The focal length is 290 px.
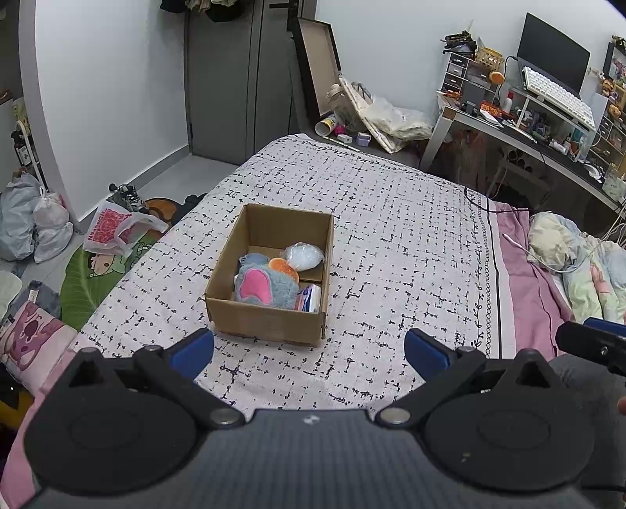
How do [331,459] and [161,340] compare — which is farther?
[161,340]

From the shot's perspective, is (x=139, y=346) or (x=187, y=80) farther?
(x=187, y=80)

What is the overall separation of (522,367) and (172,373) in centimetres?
11.0

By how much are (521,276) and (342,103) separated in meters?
0.896

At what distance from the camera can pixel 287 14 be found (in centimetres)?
101.2

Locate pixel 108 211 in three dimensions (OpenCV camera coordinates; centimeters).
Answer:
(-91.2, -22.3, 107.3)

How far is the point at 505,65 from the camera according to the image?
0.784 meters

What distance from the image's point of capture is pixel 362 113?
96.7 centimetres

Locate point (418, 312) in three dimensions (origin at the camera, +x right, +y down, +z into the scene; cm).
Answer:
(18.4, 8.7, 46.8)

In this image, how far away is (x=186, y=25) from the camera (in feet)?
3.754

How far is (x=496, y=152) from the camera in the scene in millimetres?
986

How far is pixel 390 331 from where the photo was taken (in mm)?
439

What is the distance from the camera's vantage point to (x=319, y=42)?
0.957 meters

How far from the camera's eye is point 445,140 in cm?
94.5

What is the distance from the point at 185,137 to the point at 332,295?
5.546 feet

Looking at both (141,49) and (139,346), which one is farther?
(141,49)

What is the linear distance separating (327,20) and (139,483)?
4.878 feet

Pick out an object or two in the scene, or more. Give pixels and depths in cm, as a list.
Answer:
- bed (391, 219): 64.6 cm
- tissue pack (310, 298): 38.9 cm
- box (269, 318): 36.5 cm
- plush (265, 288): 37.5 cm
